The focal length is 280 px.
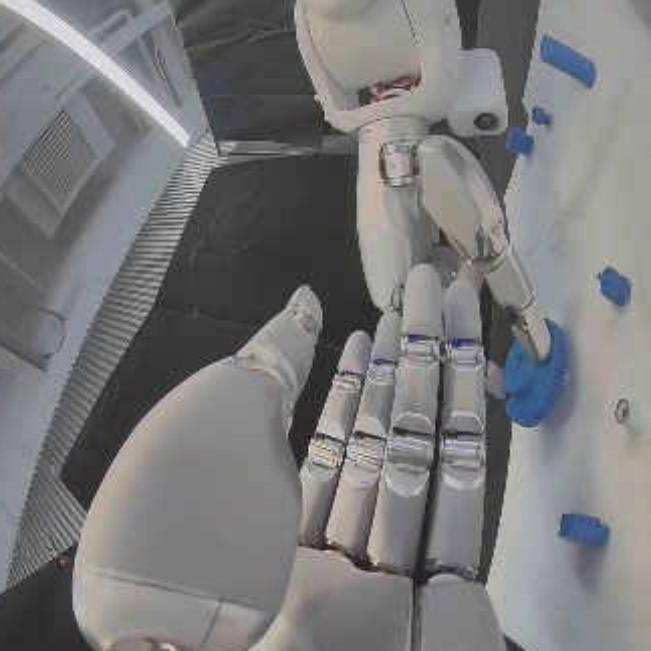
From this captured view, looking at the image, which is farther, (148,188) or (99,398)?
(148,188)

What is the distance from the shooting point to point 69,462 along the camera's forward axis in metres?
0.731

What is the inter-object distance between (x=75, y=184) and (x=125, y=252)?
688 mm

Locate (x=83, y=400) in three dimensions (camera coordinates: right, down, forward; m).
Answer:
(-1.175, 0.249, 0.959)

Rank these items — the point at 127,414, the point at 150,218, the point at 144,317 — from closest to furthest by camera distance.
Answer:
the point at 127,414
the point at 144,317
the point at 150,218

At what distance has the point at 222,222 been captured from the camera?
3.705ft

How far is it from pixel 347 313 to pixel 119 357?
1.027 meters

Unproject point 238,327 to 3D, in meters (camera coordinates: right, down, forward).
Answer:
(-0.286, 0.001, 0.877)

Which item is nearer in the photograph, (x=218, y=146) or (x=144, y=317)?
(x=144, y=317)

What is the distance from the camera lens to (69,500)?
0.742 m

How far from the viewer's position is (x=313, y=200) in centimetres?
105.1

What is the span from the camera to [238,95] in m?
1.121

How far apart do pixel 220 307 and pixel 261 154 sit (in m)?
0.747

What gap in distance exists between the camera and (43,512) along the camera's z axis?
0.718 m

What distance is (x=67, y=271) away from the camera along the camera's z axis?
4.074 ft

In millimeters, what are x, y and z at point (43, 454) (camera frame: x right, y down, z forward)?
(-1510, 498, 862)

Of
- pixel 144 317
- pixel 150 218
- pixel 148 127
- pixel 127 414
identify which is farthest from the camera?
pixel 148 127

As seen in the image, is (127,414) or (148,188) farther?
(148,188)

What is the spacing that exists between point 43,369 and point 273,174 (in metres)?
1.594

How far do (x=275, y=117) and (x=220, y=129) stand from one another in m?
0.313

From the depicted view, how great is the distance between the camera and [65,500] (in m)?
0.743

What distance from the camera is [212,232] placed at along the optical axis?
1.120 meters

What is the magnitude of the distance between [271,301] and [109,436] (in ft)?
2.457
